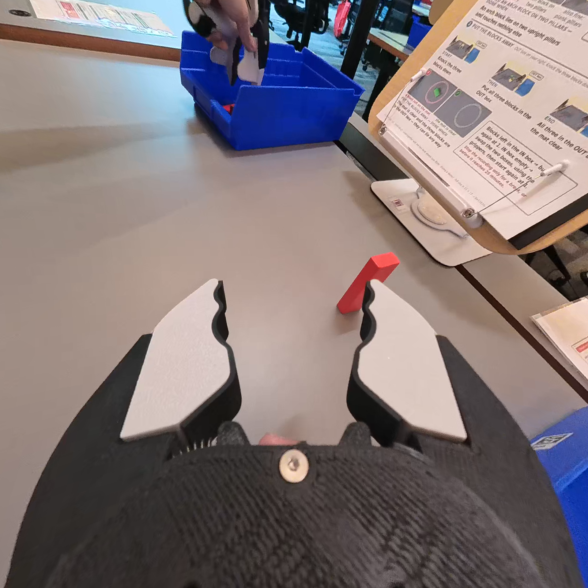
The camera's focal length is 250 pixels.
[request] camera-to-spot at <201, 144> minus camera-to-spot at <265, 246>?
[reply] 10.0 centimetres
[request] Does the spot at <311, 299> lie beyond 50 centimetres of the camera? Write 1 for yes and 0 for no.
[reply] 0
[request] Guess how far the spot at <268, 216> is from the lens.
[reply] 37.2 centimetres
[request] camera distance: the spot at <563, 503> less than the spot at <390, 390>? Write 1 for yes and 0 for no.
[reply] 0
[request] Compute the norm of the vector from the spot at <201, 144> to the spot at <268, 216>.
[reply] 20.3 centimetres
[request] How far does the spot at <580, 148> lie from the point of view of this shot?
[reply] 25.5 centimetres
